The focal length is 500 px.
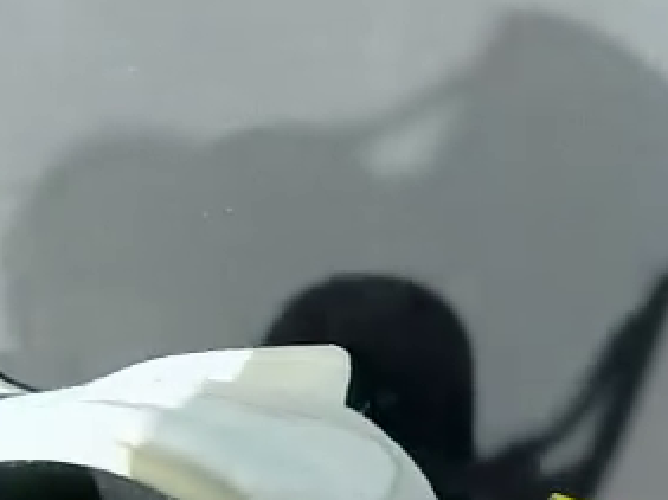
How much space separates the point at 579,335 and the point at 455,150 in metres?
0.077

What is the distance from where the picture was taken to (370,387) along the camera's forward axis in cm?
15.6

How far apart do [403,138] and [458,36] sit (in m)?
0.048

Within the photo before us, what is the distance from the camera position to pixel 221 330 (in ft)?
0.523

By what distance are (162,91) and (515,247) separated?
13.8cm

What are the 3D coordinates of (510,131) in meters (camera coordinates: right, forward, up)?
(0.061, 0.168, 0.044)

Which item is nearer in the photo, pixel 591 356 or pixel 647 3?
pixel 591 356

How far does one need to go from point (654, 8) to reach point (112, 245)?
245mm

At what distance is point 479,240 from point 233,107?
9.6 centimetres

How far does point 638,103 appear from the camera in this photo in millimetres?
170

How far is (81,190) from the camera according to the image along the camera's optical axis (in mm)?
167

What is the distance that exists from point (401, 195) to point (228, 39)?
88mm

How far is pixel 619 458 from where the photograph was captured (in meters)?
0.150

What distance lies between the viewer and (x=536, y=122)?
168 millimetres

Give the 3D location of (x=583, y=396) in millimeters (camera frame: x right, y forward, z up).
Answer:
(86, 154, -50)

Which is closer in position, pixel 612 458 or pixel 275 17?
pixel 612 458

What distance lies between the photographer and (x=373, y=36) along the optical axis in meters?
0.173

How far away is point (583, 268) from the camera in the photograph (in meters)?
0.160

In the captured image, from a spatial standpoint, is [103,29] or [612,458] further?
[103,29]

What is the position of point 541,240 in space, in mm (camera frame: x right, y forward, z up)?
(70, 162, 5)

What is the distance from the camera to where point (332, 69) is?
6.75 inches
